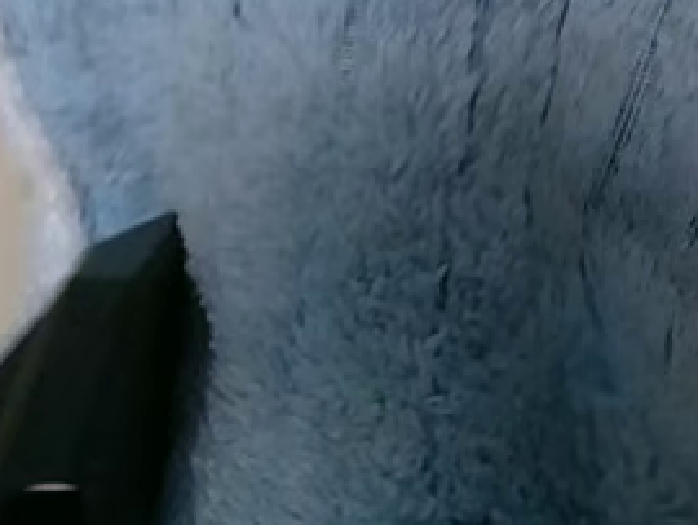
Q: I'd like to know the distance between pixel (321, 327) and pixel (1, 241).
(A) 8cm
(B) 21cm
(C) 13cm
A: A
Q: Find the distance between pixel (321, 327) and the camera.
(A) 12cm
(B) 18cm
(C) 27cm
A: A
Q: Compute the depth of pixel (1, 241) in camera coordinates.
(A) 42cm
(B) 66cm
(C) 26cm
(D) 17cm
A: D
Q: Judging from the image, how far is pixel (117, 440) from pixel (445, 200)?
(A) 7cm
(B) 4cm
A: B
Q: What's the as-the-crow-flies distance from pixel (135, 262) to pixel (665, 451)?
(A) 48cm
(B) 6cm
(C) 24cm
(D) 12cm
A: B
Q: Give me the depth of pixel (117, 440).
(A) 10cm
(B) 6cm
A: A
